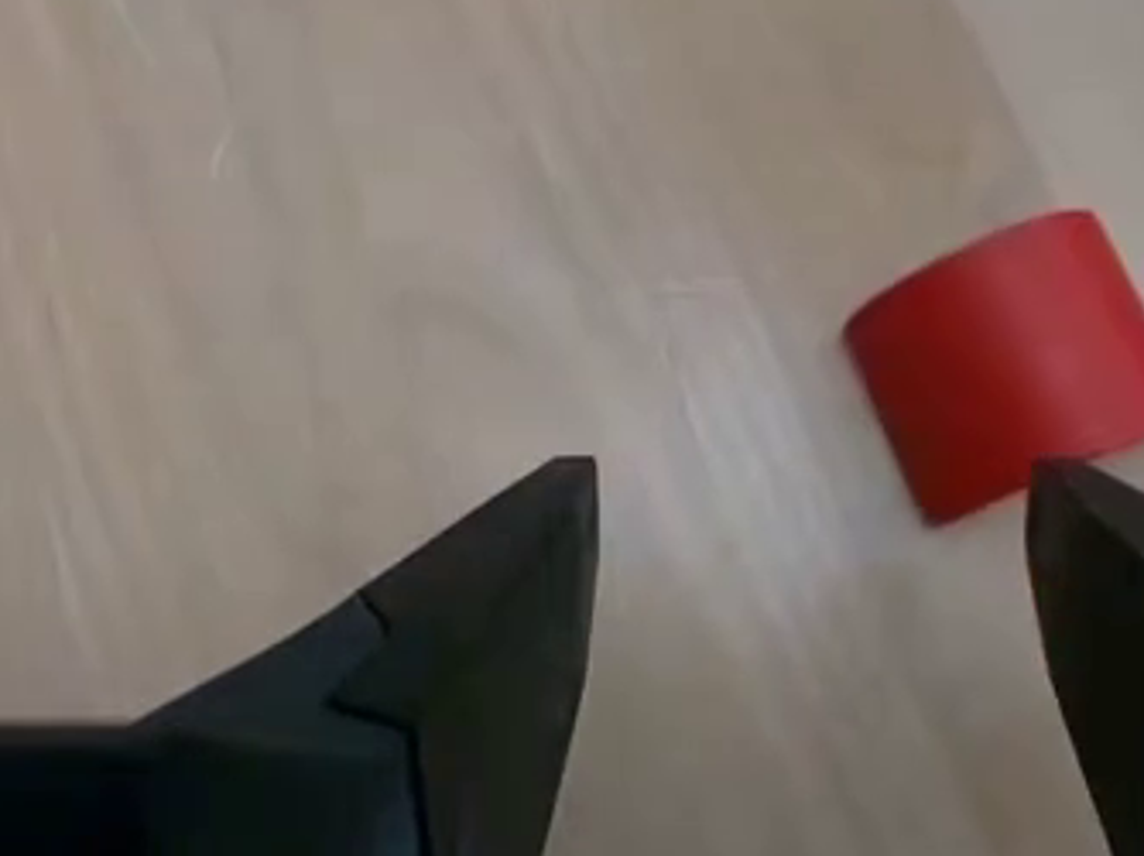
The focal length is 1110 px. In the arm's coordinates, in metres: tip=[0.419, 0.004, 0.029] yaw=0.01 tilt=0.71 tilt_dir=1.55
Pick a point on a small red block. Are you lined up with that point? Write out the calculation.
Small red block: pixel (1018, 357)
Going straight down, the gripper lands at: (783, 541)
Gap right in the picture ≈ 0.026 m
Gap up in the picture ≈ 0.019 m
Picture right, in the arm's axes = (cos(yaw), sin(yaw)) = (cos(0.01), sin(0.01)) = (1.000, 0.010)
Picture up, in the arm's axes = (-sin(yaw), cos(yaw)) = (-0.010, 1.000)
Move = gap right × picture right + gap up × picture up = 0.026 × (1.000, 0.010) + 0.019 × (-0.010, 1.000) = (0.026, 0.019) m
Target = tip + move = (0.419, 0.004) + (0.026, 0.019) = (0.445, 0.023) m
Distance to move = √(0.026² + 0.019²) = 0.032 m
Lined up (within 0.02 m)? 0.032 ≥ 0.02, so no
